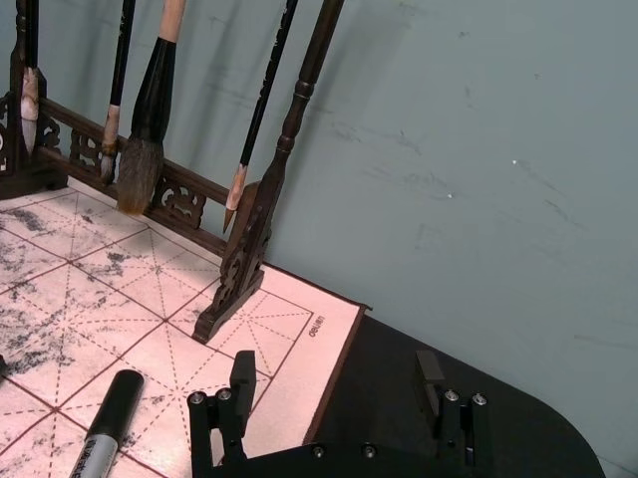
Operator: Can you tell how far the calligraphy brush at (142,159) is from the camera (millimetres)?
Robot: 305 mm.
